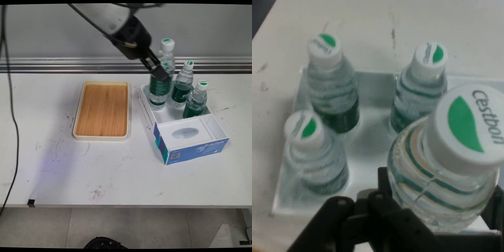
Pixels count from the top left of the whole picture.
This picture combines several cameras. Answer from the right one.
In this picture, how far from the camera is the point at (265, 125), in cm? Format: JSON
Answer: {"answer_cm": 45.9}
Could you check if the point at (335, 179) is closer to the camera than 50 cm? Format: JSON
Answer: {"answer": true}
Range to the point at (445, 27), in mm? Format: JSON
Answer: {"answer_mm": 535}
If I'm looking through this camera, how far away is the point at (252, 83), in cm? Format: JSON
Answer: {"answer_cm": 48.7}
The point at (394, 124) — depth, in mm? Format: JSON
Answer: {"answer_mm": 411}
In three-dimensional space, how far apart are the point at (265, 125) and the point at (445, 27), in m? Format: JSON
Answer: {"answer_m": 0.328}
